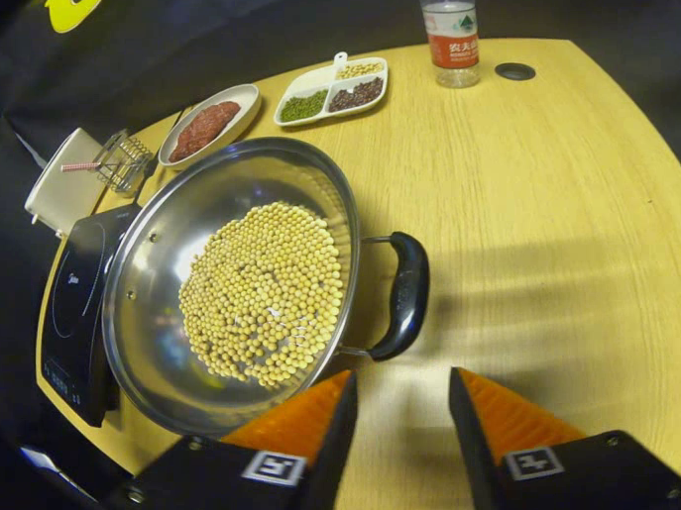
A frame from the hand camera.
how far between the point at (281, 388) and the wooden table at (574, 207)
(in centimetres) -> Roughly 29.5 cm
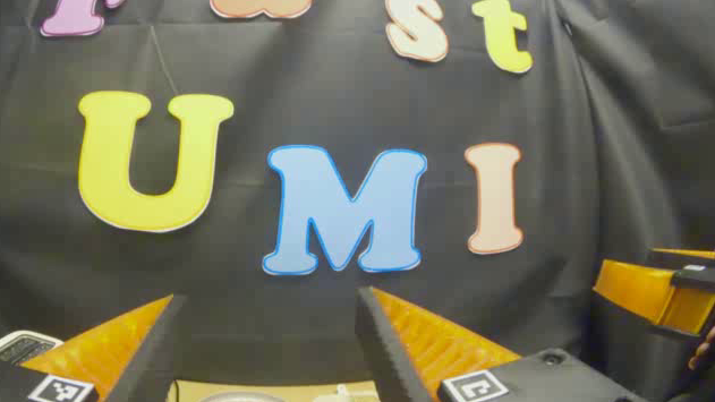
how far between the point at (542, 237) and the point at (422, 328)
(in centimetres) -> Roughly 102.5 cm
